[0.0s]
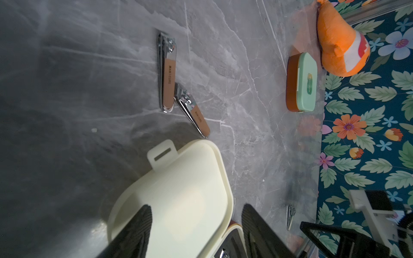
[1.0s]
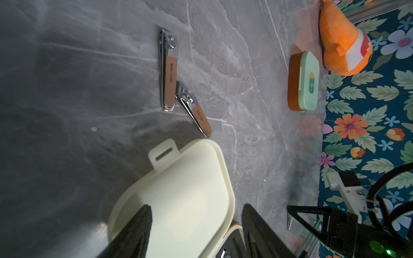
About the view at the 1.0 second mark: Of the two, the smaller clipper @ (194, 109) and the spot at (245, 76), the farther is the spot at (245, 76).
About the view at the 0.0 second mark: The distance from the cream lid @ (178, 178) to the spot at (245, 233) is 6.3 cm.
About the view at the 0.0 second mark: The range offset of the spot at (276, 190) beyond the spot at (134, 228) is 21.8 cm.
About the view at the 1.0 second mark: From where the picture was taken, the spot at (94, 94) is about 9.1 cm away.
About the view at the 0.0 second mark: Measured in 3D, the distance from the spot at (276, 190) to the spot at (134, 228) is 29.7 cm.
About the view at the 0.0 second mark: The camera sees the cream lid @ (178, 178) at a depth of 12.6 cm.
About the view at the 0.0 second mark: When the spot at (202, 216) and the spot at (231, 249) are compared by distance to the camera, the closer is the spot at (202, 216).
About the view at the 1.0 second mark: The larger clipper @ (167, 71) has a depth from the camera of 11.5 cm.
